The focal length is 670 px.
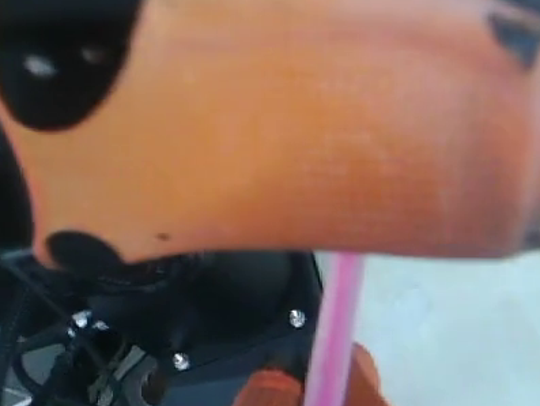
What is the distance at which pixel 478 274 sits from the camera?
38.1cm

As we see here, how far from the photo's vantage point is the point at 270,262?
374 mm

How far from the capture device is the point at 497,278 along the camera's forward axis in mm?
375

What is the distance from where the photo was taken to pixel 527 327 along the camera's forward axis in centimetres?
35.4

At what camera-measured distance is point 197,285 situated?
0.337 meters

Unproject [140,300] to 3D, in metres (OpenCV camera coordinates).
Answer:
(-0.063, 0.047, 0.330)

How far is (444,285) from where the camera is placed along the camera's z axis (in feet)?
1.262

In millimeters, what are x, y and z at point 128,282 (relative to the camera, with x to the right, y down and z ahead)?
(-63, 36, 303)

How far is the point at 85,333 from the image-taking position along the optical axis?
1.310ft

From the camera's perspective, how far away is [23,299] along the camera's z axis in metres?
0.338
